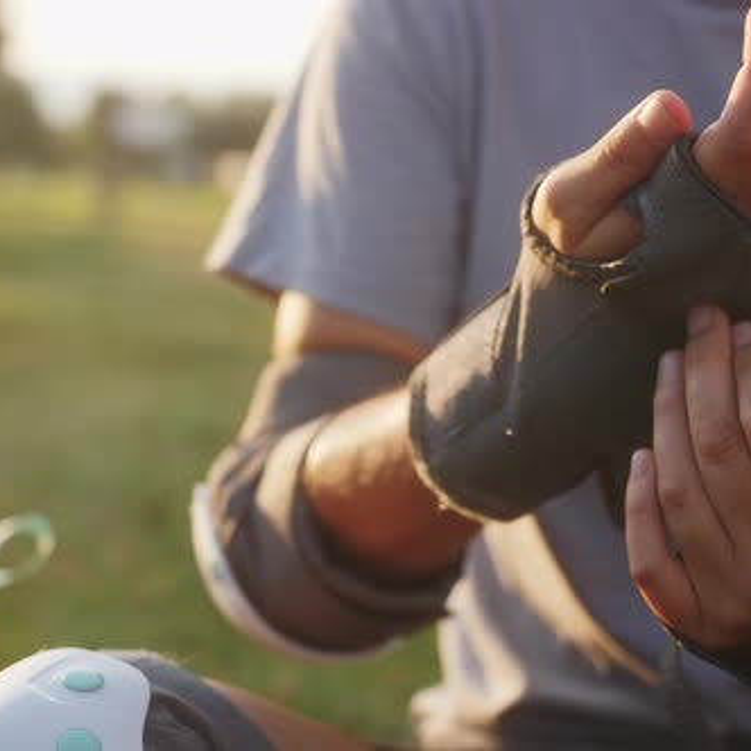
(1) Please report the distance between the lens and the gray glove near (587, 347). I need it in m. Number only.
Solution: 0.940
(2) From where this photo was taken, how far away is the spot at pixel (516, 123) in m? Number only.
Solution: 1.169
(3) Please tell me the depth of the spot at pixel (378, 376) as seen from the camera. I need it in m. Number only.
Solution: 1.163
